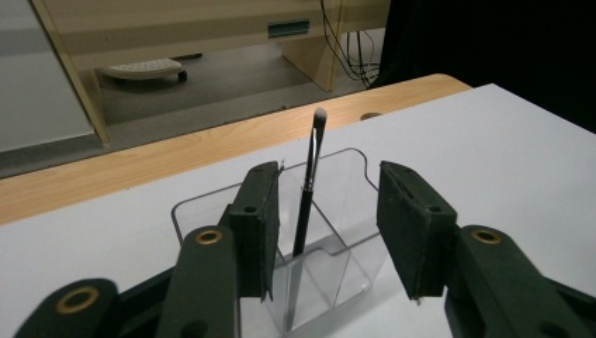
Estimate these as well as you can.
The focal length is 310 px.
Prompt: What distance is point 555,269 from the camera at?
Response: That's 269 millimeters.

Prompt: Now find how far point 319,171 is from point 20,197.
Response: Roughly 327 millimeters in a straight line.

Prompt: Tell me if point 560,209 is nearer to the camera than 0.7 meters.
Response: Yes.

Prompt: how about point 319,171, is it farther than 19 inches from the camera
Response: No.

